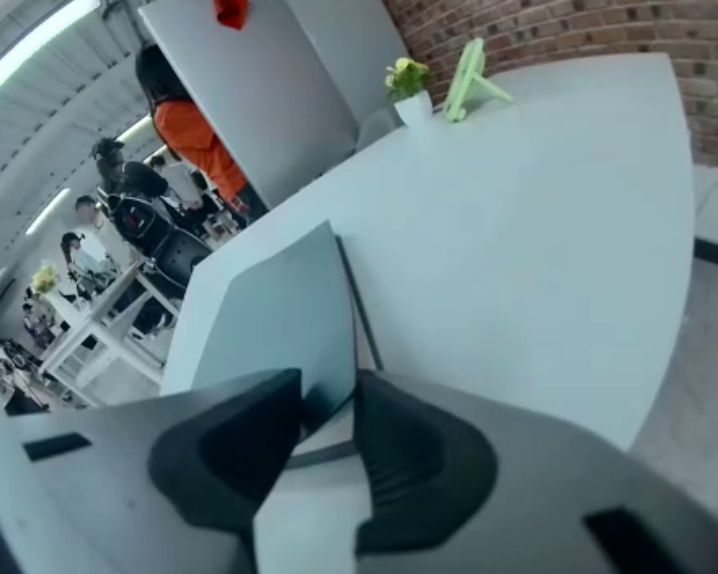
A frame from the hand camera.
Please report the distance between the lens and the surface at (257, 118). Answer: 68 cm.
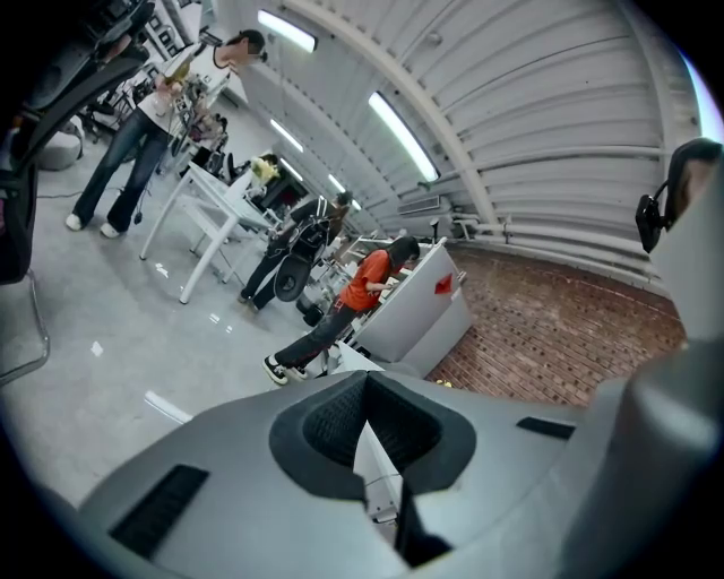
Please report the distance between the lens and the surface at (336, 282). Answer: 308 cm.
